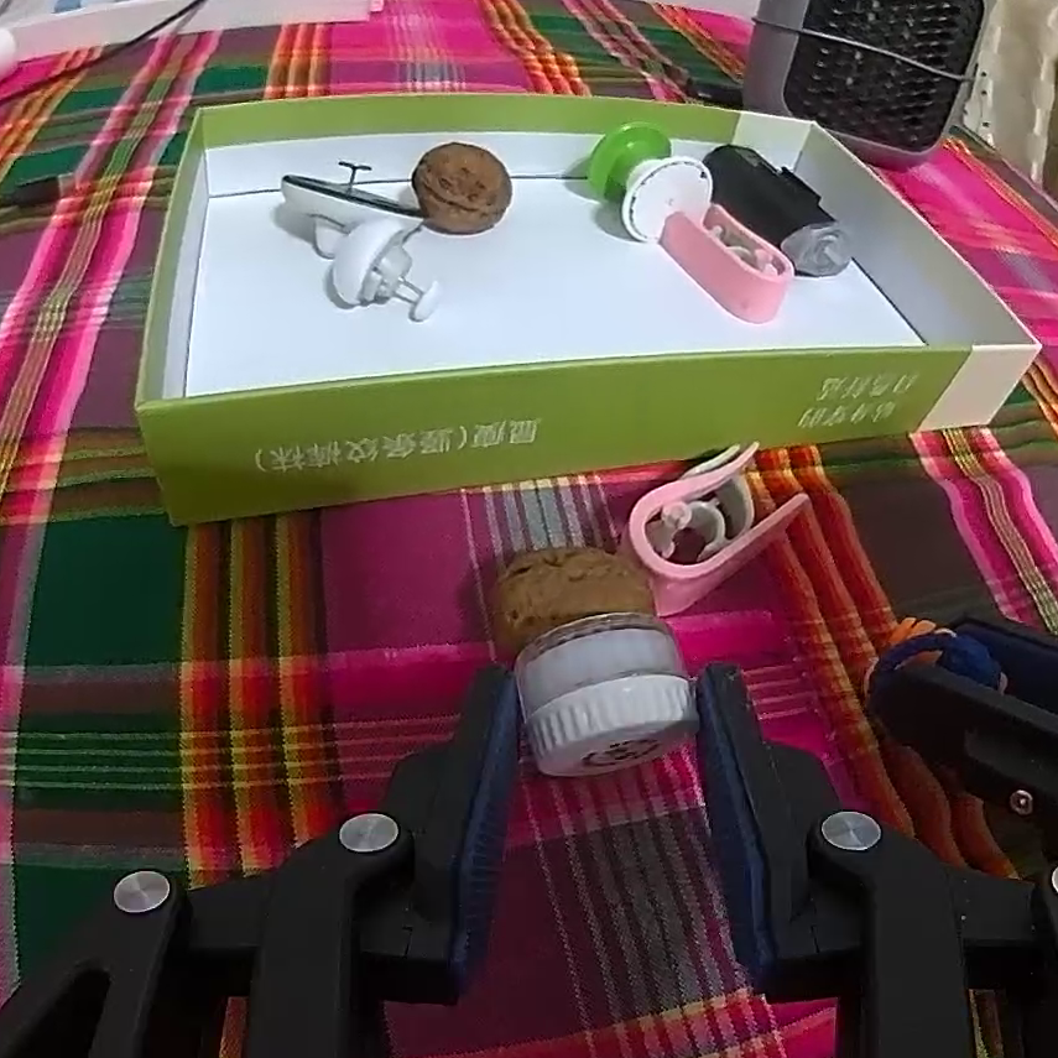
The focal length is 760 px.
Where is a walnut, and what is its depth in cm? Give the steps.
Pixel: (572, 593)
Edge pixels: (487, 614), (637, 568)
Span in the image = √((637 - 487)² + (614 - 568)²) = 157 px
True span ≈ 2.8 cm
Distance from the camera = focal length × true span / span in the image = 760 × 2.8 / 157 = 13.6 cm
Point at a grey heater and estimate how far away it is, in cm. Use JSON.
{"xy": [866, 27], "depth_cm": 29.9}
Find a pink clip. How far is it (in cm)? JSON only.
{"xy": [705, 531], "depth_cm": 16.7}
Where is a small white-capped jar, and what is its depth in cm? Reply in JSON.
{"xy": [603, 698], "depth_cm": 10.7}
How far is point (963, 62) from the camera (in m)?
0.311
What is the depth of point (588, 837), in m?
0.127
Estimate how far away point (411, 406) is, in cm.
14.2
